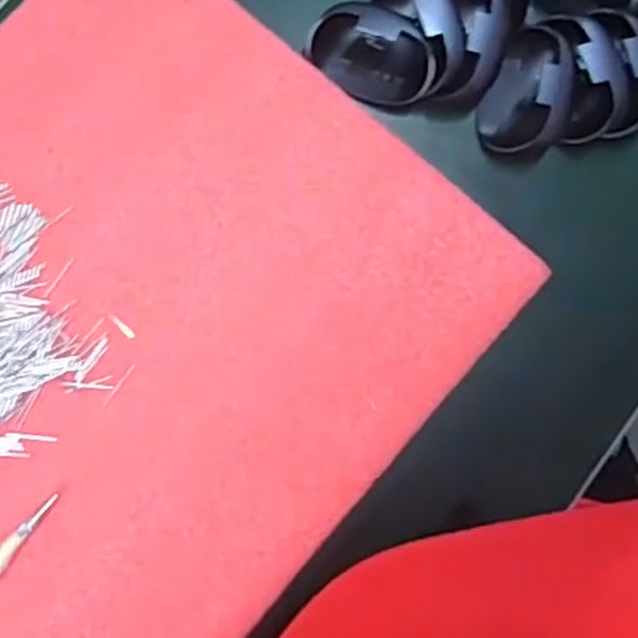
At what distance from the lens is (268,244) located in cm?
35.7

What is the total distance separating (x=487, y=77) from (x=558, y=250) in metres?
0.085

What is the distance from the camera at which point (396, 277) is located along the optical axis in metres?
0.364

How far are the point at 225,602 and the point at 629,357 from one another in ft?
0.684

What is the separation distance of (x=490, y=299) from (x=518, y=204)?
50 mm

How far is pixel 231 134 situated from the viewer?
35.9 centimetres

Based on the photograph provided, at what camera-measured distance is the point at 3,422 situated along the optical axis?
333 mm

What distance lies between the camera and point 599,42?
1.193 ft

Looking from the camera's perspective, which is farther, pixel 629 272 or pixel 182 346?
pixel 629 272

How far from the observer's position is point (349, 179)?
363 mm

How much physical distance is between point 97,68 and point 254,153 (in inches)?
3.29

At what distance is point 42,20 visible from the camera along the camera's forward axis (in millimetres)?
344

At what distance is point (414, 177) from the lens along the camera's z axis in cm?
36.9

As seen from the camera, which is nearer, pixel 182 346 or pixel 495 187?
pixel 182 346

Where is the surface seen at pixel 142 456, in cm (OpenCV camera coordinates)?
(-7.7, 5.9, 34.3)

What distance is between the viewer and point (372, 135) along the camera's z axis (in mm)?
366

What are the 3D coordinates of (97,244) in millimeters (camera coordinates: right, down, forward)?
(-100, -33, 345)

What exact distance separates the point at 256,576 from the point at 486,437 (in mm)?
116

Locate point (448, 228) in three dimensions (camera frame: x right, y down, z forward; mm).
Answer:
(57, -42, 370)

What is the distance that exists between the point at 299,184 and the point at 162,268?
0.241 feet
